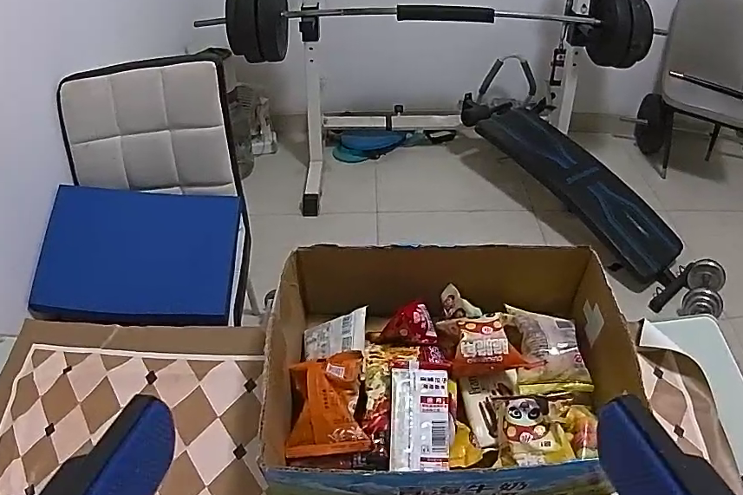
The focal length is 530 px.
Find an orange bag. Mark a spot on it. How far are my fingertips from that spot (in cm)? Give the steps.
Where the fingertips would meet: pixel (381, 380), depth ≈ 13.1 cm
Orange bag: pixel (328, 384), depth ≈ 46.5 cm
Ahead = object depth − fingertip depth = 46.5 − 13.1 = 33.4 cm
Right of the fingertips ≈ -4.9 cm
Down from the fingertips ≈ 9.3 cm
Distance = √(ahead² + right² + down²) = √(33.4² + (-4.9)² + 9.3²) = 35.0 cm
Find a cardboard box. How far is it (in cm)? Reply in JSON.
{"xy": [323, 283], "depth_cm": 56.9}
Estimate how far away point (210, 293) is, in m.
0.95
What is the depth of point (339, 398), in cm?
46.4
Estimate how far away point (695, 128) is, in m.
2.60
